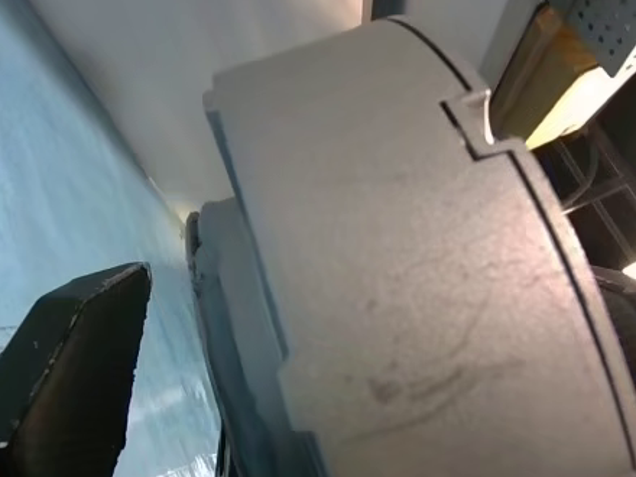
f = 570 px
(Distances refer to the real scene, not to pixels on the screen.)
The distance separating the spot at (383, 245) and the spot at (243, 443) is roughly 30 millimetres.
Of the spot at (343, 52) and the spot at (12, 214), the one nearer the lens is the spot at (343, 52).
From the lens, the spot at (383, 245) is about 62 millimetres away.
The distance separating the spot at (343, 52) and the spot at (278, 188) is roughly 22 millimetres.
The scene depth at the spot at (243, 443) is 70 millimetres.
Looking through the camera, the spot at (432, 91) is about 70 millimetres away.
